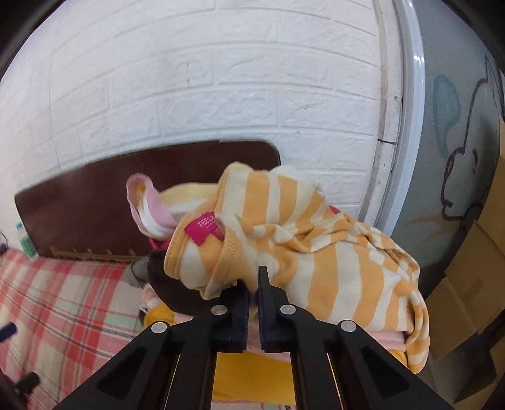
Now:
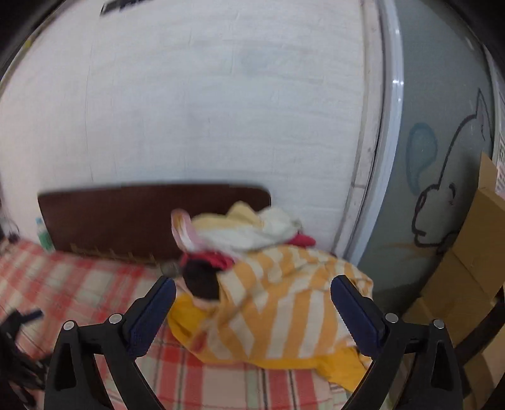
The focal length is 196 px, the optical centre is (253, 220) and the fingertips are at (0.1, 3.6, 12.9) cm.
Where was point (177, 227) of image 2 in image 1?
[138, 202]
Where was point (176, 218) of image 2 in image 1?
[136, 190]
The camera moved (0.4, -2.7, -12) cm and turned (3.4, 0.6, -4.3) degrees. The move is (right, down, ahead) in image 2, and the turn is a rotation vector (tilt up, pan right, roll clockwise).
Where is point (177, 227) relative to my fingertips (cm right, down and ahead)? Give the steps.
Match in image 1: (138, 202)
Lens distortion: too large to triangulate
Estimated depth: about 27.3 cm
Right of the camera: about -11.2 cm
Down from the camera: about 1.1 cm
Offset = (right, down, depth) - fingertips = (-11.2, 1.1, 27.3) - (0.1, 3.6, 12.9) = (-11.3, -2.5, 14.4) cm
Would closing now pinch that exact spot? no
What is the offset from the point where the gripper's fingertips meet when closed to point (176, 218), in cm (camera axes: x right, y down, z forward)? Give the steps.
Match in image 1: (136, 190)
Lens distortion: too large to triangulate
Estimated depth: about 27.9 cm
Right of the camera: about -11.7 cm
Down from the camera: about -0.2 cm
Offset = (right, down, depth) - fingertips = (-11.7, -0.2, 27.9) - (0.1, 3.6, 12.9) = (-11.8, -3.8, 15.0) cm
Would closing now pinch that exact spot? no
